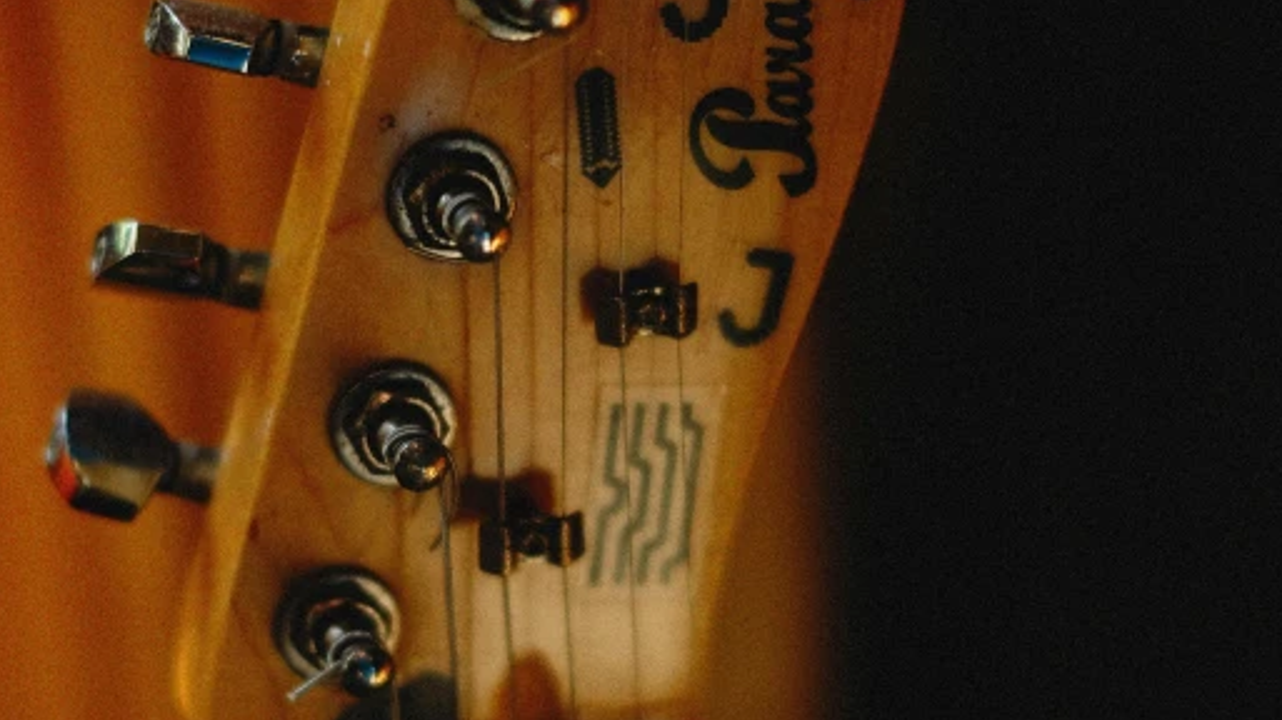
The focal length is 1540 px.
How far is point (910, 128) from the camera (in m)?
0.258
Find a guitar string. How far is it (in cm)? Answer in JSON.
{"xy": [516, 716], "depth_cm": 18.5}
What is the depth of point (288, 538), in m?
0.172
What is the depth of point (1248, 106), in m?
0.253
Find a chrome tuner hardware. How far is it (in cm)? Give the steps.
Location: (233, 41)
Opposite edges: (148, 21), (323, 58)
Size in the image = sqrt((323 - 148)**2 + (58 - 21)**2) = 179 px
True size ~ 1.8 cm
Distance = focal length * true size / size in the image = 1540 * 1.8 / 179 = 15.5 cm
